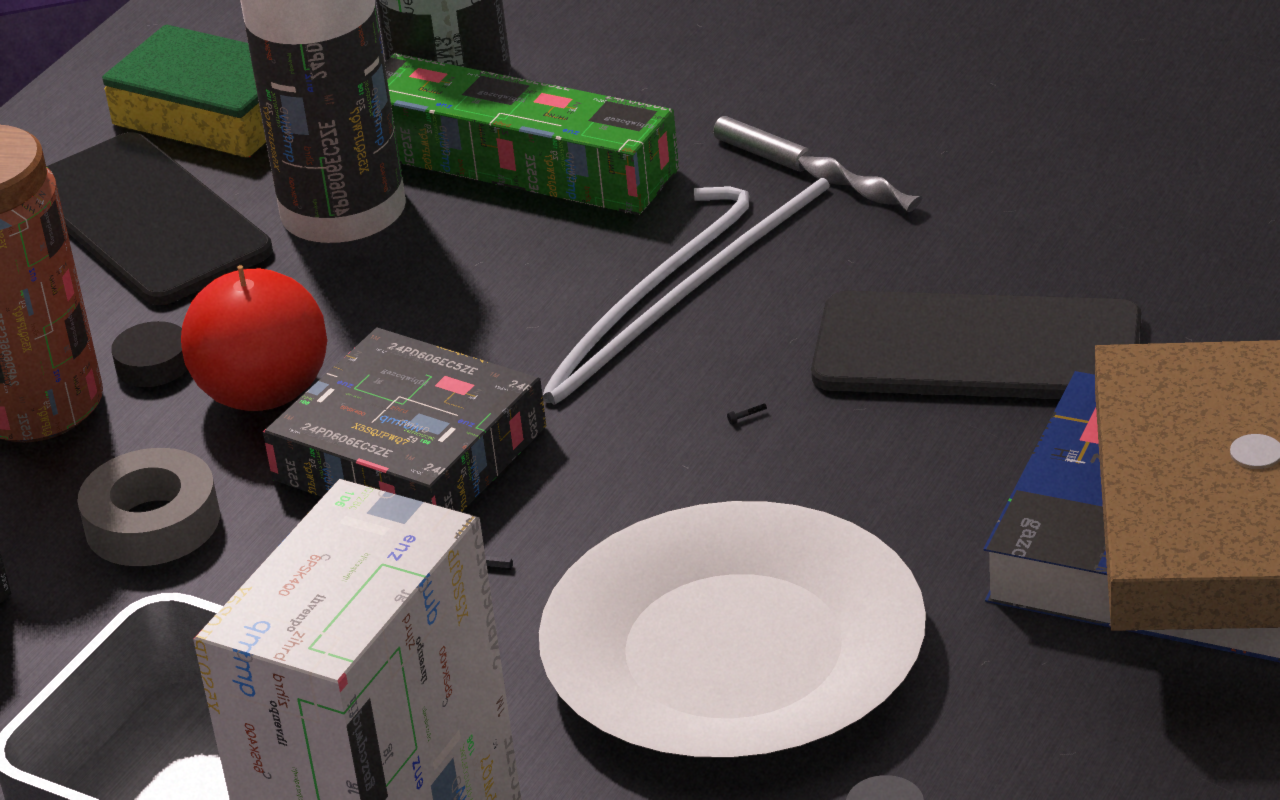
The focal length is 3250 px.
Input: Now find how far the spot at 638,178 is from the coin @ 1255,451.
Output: roughly 0.40 metres
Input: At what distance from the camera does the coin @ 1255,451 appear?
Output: roughly 1.34 metres
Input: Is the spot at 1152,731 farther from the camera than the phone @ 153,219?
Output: nope
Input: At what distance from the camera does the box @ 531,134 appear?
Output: roughly 1.63 metres
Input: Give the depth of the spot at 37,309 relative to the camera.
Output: roughly 1.47 metres
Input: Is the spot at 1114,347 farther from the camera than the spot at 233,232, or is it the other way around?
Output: the spot at 233,232
